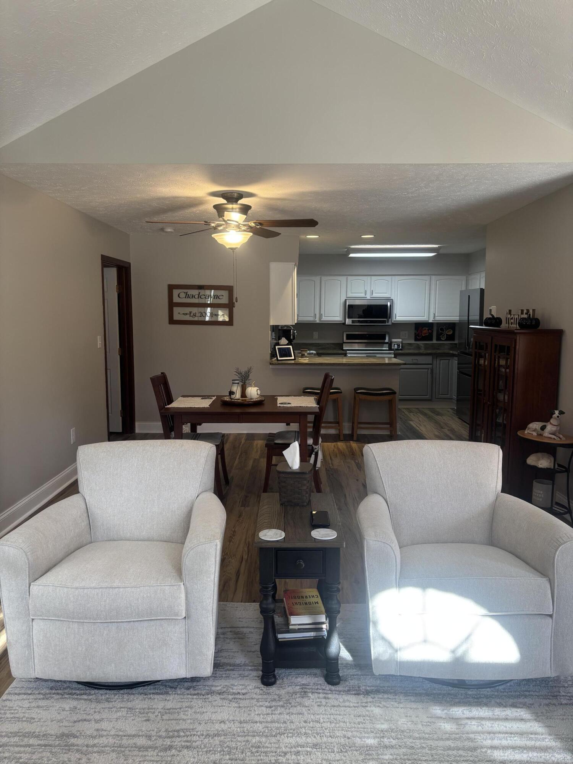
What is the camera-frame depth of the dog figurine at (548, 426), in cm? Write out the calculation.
Opposite edges: (525, 429), (559, 428)
True size parallel to the image plane ≈ 24.7 cm
Size in pixels = sqrt((559 - 525)^2 + (429 - 428)^2) = 34 px
Focal length ≈ 570 px
Distance = focal length * true size / size in pixels = 570 * 24.7 / 34 = 414.1 cm
